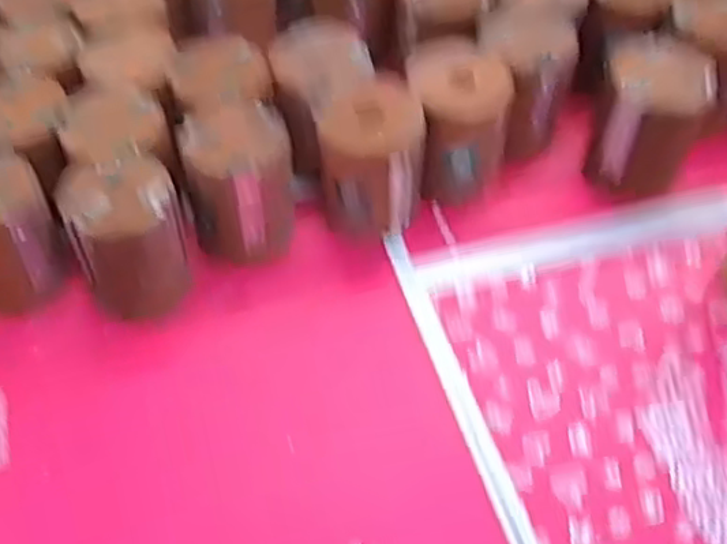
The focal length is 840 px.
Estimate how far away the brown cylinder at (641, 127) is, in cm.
67.6
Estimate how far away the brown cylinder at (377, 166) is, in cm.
66.1
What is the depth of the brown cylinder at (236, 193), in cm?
65.1
